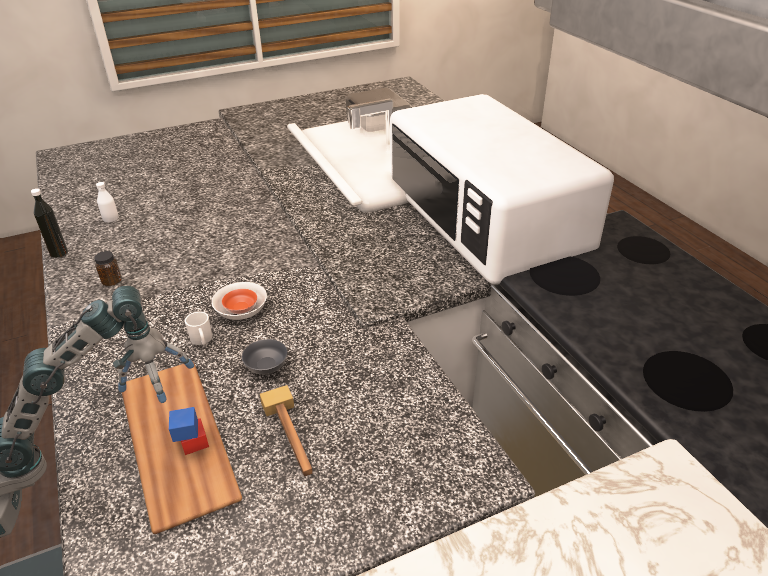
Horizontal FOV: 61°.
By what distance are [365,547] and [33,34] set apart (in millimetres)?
3796

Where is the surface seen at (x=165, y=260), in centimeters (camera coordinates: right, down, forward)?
(-90.3, -11.4, 268.9)

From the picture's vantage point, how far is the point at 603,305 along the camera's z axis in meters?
2.30

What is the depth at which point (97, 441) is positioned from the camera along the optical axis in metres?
1.94

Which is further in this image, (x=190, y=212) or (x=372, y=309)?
(x=190, y=212)

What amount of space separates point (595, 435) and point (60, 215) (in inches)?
97.80

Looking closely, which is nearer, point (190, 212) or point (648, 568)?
point (648, 568)

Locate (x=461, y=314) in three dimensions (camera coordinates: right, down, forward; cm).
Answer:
(30.4, 10.4, 255.1)

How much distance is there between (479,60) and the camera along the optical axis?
535.7cm

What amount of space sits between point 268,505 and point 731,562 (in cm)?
115.2

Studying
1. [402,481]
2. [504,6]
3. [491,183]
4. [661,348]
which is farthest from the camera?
[504,6]

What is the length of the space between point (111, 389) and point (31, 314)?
2.13m

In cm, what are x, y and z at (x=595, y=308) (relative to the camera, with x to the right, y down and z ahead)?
(74.4, 7.2, 228.8)

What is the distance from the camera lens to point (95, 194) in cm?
314.8

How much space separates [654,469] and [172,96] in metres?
3.95

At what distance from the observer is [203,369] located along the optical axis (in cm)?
217.4

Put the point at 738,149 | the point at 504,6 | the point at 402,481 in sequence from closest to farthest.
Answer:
1. the point at 402,481
2. the point at 738,149
3. the point at 504,6

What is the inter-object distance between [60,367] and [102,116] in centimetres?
321.0

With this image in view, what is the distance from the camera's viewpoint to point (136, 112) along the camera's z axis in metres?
4.45

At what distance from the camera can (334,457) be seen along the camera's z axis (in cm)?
187.7

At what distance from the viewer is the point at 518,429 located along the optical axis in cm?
257.2

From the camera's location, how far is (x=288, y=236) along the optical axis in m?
2.82

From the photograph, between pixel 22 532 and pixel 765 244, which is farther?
pixel 765 244
